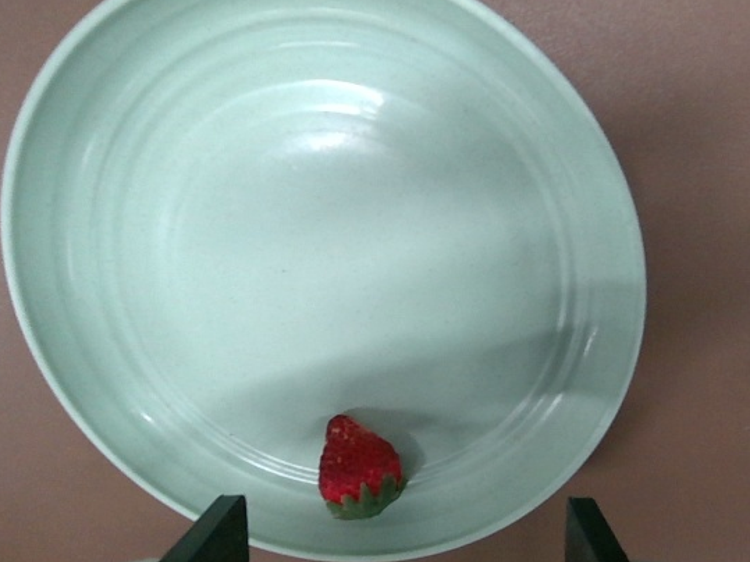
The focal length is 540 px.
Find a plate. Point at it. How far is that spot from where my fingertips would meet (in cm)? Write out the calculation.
Where the fingertips would meet: at (408, 508), depth ≈ 16.4 cm
Plate: at (160, 244), depth ≈ 18.1 cm
Forward = object depth - fingertip depth = 18.1 - 16.4 = 1.7 cm
Right of the fingertips ≈ -8.5 cm
Down from the fingertips ≈ -8.3 cm
Straight-line distance = √(forward² + right² + down²) = √(1.7² + (-8.5)² + (-8.3)²) = 12.0 cm
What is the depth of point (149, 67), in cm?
15.5
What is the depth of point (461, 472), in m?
0.202
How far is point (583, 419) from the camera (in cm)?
18.4
